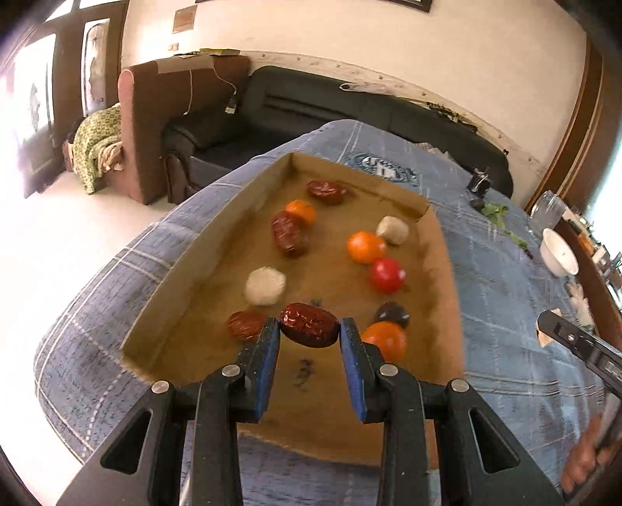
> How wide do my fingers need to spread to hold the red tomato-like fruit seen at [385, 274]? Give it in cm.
2.8 centimeters
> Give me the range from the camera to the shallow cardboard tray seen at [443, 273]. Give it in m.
0.206 meters
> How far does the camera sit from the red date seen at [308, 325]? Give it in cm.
11.4 centimeters
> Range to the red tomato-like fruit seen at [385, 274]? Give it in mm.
191 millimeters
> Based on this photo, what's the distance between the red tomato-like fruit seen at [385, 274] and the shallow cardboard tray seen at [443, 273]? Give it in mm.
68 millimeters
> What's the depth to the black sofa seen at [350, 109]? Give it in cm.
116.1 centimeters
